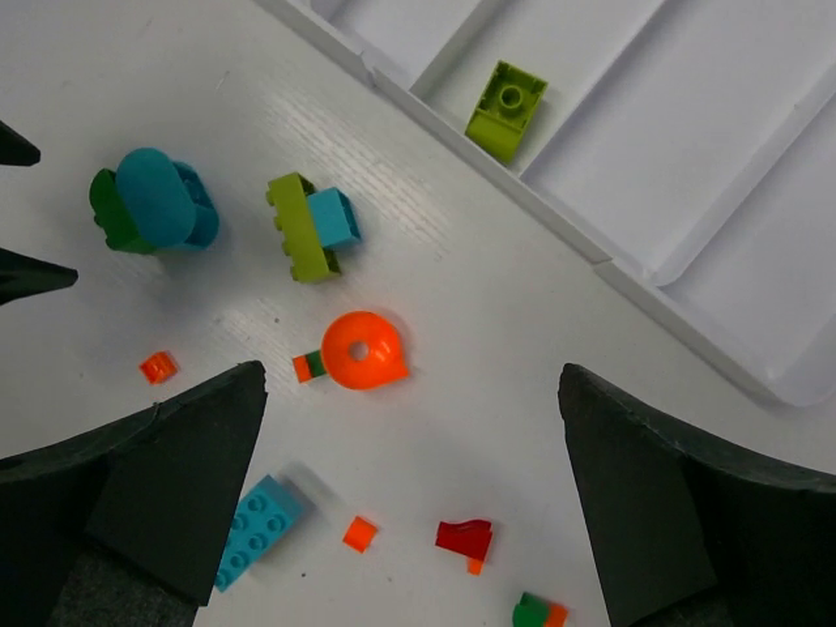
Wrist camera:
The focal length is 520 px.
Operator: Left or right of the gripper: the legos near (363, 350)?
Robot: Easy: left.
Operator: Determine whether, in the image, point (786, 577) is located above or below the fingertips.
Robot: Point (786, 577) appears below the fingertips in the image.
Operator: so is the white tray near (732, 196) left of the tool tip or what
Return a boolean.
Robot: false
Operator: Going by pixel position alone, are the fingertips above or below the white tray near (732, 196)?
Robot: In the photo, the fingertips are below the white tray near (732, 196).
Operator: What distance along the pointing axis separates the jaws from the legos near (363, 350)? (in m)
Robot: Roughly 0.105m ahead of the tips.
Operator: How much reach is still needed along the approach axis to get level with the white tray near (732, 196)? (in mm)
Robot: Looks like 168mm.
